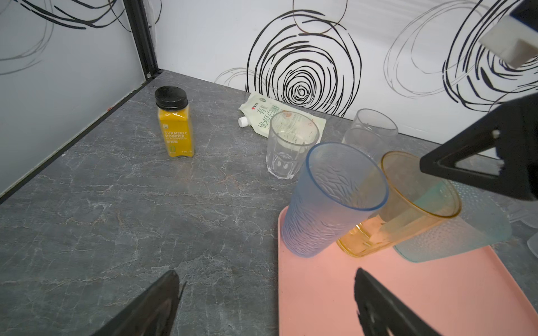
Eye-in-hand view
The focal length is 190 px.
Nearest to the fingers out of the yellow bottle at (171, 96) and the white spouted pouch?
1: the white spouted pouch
2: the yellow bottle
Answer: 2
Identify whether the end effector should move up or down in the wrist image to point at the salmon-pink tray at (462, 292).
1: up
2: down
Answer: 2
How far is the salmon-pink tray from me, looking through this camera?
1: 42.1 centimeters
2: 12.4 centimeters
3: 28.0 centimeters
4: 18.6 centimeters
Answer: 3
To grab the salmon-pink tray, do I steer left or right?
1: left
2: right
Answer: 2
